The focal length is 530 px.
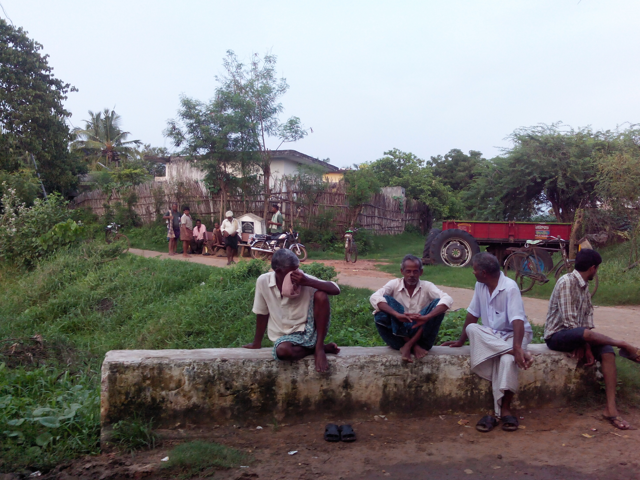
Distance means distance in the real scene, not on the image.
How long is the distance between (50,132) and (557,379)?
21847 millimetres

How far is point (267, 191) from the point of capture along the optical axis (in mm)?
17717

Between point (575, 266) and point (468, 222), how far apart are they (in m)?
9.40

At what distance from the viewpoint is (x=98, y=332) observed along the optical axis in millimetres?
7949

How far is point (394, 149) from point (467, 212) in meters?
8.85

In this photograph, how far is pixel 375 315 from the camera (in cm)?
442

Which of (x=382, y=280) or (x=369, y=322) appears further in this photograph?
(x=382, y=280)

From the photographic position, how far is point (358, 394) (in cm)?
414

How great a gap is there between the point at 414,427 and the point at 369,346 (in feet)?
5.10

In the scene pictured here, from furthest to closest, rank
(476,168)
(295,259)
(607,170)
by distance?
(476,168) → (607,170) → (295,259)

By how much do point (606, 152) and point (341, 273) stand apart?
11.4 metres

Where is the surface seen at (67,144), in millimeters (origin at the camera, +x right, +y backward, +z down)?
(-10560, -22234, -3988)

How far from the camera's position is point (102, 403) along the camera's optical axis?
151 inches

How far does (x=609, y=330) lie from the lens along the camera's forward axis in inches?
268

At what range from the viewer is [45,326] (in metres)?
8.35

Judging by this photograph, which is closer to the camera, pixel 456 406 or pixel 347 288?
pixel 456 406

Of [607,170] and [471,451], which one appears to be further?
[607,170]

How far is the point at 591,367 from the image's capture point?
4307 mm

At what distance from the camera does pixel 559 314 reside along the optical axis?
4.31 m

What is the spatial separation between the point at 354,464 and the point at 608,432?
193 centimetres

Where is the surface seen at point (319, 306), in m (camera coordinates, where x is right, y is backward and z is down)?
(0.00, -4.15, 0.52)

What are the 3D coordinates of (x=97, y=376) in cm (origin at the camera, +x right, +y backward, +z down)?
(-238, -567, 146)

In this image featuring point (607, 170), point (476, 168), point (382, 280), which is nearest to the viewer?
point (382, 280)
